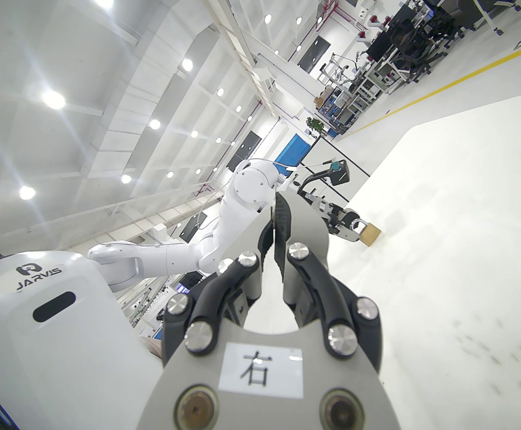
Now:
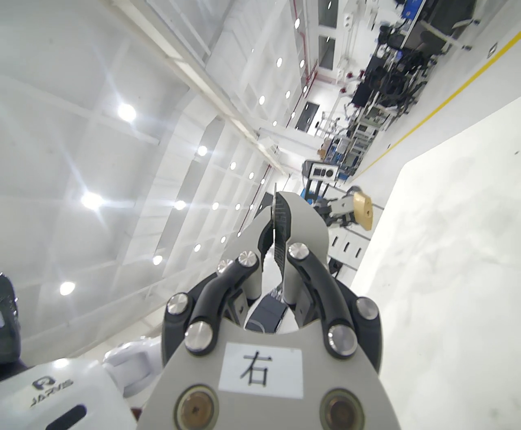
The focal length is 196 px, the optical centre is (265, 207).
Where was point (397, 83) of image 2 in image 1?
[419, 44]
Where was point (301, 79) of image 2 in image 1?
[319, 6]
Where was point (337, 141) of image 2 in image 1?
[338, 92]
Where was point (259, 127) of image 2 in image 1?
[258, 52]
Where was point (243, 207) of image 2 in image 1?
[224, 141]
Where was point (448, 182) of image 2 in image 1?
[452, 149]
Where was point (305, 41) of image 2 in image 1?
out of view
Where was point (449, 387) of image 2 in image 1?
[411, 303]
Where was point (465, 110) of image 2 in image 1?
[470, 94]
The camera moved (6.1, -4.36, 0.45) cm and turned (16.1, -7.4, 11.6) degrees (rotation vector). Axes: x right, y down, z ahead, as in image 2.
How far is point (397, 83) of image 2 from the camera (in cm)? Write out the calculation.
Same point in image 1: (419, 44)
Lens distortion: too large to triangulate
Estimated depth ≈ 339.7 cm
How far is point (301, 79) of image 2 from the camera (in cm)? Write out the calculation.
Same point in image 1: (319, 6)
Lens distortion: too large to triangulate
Estimated depth ≈ 575.1 cm
